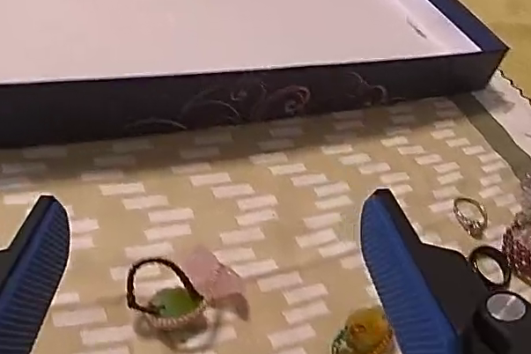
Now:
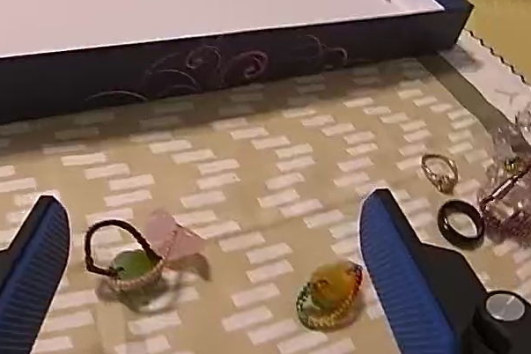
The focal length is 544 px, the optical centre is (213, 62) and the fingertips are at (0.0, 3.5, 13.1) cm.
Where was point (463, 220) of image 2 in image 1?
[491, 266]
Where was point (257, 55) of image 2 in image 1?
[299, 90]
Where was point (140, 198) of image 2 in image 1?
[179, 233]
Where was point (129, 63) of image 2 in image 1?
[171, 93]
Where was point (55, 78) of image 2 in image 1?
[97, 104]
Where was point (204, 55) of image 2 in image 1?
[249, 88]
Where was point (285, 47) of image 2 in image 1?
[328, 83]
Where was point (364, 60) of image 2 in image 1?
[400, 98]
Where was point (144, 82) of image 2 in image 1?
[186, 112]
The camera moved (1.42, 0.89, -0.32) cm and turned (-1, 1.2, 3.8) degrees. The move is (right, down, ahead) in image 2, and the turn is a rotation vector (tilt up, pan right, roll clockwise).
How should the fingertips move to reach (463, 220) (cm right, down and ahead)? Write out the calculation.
Same point in image 1: (491, 266)
Lens distortion: too large to triangulate
Estimated depth ≈ 20.5 cm
Right of the camera ≈ 10.5 cm
Down from the camera ≈ 6.7 cm
From the fingertips = (right, down, depth) − fingertips = (10.5, 6.7, 20.5) − (0.0, 3.5, 13.1) = (10.5, 3.2, 7.4) cm
Between the fingers? no
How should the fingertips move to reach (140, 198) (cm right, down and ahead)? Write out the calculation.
Same point in image 1: (179, 233)
Lens distortion: small
Without the rotation = (179, 233) rotated by (1, -1.2, -3.8) degrees = (179, 225)
Parallax in x = 179 − 140 = 39 px
Pixels from centre = 179 − 213 = -34 px
Depth = (focal length × move right − pixels from centre × move ahead) / parallax = (544 × 1.42 − (-34) × (-0.32)) / 39 = (772.48 − 10.88) / 39 = 761.6 / 39 = 19.5 cm
Right of the camera ≈ -2.7 cm
Down from the camera ≈ 5.0 cm
From the fingertips = (right, down, depth) − fingertips = (-2.7, 5.0, 19.5) − (0.0, 3.5, 13.1) = (-2.7, 1.5, 6.4) cm
Between the fingers? no
